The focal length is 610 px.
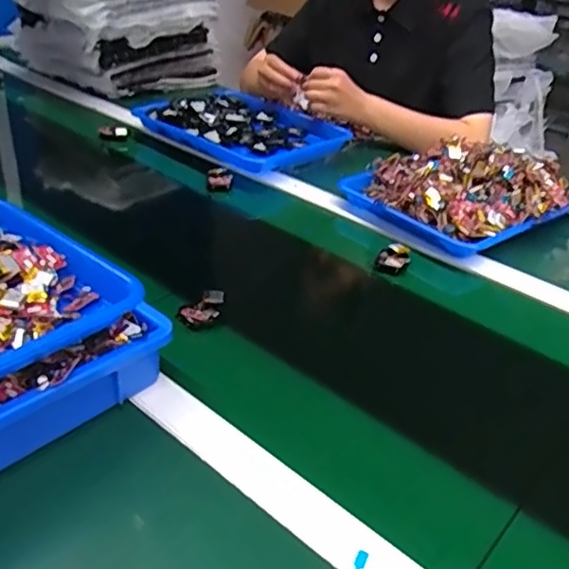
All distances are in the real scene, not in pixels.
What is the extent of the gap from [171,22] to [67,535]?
3.332 feet

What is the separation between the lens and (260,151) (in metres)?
0.984

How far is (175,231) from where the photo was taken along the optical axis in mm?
1897

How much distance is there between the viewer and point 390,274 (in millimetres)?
743

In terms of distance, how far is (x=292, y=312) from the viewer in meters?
1.439

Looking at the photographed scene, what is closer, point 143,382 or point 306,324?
point 143,382

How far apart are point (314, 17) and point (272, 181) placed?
0.444 m

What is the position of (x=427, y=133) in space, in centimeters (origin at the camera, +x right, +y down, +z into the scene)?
(24.2, -25.5, 104.7)

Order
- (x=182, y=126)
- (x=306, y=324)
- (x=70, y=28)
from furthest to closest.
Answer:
(x=306, y=324), (x=70, y=28), (x=182, y=126)

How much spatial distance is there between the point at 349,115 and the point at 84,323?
0.713 m

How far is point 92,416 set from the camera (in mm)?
491

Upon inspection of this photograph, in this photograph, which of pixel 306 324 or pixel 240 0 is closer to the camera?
pixel 306 324

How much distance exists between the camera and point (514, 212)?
0.806m

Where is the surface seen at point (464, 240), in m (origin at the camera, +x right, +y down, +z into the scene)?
(0.224, -0.055, 0.762)

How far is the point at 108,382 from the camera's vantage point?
1.571 feet

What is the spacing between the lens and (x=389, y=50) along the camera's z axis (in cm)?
116.0

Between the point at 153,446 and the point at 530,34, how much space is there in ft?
4.836

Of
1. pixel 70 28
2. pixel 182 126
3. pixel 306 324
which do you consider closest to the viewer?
pixel 182 126

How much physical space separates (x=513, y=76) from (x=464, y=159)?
86.6 cm

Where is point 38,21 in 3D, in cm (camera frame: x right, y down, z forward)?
(-47.0, -50.1, 119.3)

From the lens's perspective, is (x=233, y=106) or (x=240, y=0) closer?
(x=233, y=106)

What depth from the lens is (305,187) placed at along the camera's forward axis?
2.993 ft

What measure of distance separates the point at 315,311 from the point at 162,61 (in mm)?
624
